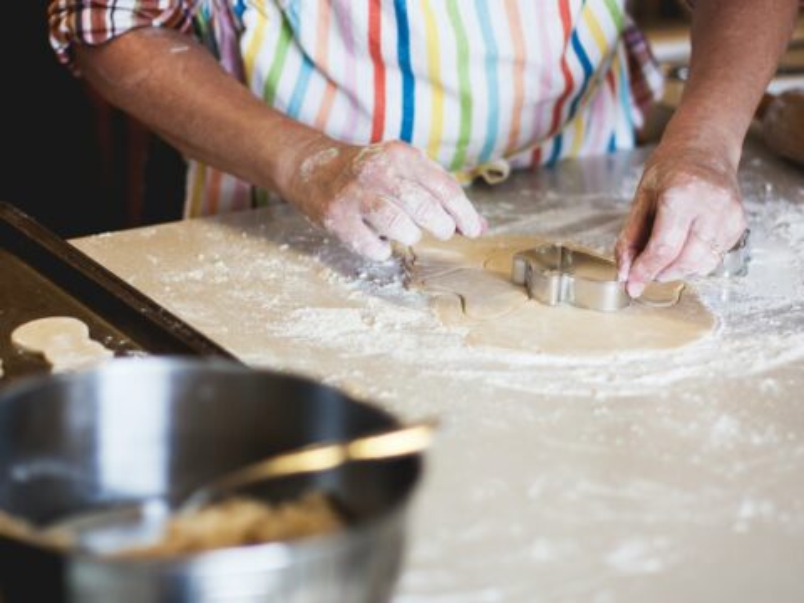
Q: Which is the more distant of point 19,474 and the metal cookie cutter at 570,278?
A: the metal cookie cutter at 570,278
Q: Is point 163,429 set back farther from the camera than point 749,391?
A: no
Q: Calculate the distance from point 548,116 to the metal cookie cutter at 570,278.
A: 33 cm
